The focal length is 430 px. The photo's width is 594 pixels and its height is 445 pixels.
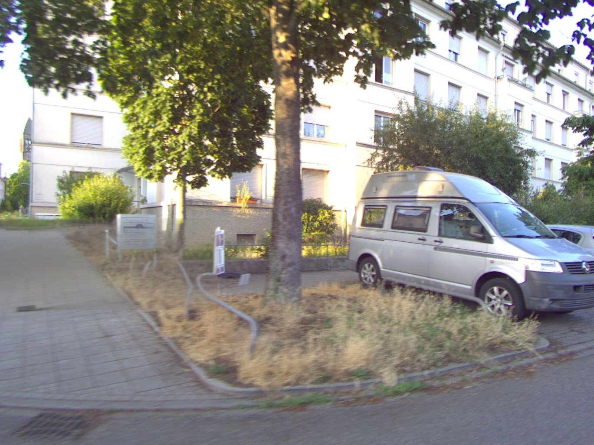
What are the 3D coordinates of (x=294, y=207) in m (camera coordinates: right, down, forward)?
(-0.04, -0.22, 6.61)

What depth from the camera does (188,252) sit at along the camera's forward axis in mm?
9326

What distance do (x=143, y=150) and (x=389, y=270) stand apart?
24.0ft

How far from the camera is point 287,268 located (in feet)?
21.5

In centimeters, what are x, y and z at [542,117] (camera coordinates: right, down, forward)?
(2010, -830, 3573)

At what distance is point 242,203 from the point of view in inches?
718

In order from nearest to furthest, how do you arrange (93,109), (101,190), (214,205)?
(101,190) → (214,205) → (93,109)

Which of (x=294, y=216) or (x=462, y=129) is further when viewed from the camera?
(x=462, y=129)

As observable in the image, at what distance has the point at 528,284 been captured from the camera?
20.9 feet

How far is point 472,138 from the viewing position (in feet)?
53.0

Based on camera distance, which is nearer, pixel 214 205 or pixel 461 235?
pixel 461 235

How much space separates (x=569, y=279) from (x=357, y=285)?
3.44m

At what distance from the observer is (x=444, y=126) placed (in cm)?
1673

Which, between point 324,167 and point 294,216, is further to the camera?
point 324,167

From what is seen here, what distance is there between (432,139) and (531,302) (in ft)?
35.0

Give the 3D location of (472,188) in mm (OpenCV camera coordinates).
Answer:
(3094, -579, 7686)

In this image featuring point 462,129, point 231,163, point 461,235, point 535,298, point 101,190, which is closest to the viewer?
point 535,298

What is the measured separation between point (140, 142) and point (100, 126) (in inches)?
548

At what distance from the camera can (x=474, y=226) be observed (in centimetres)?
702

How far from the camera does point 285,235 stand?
21.6 ft

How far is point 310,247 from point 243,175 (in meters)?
6.05

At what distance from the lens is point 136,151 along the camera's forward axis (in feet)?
38.4

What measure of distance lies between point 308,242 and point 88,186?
7.64m
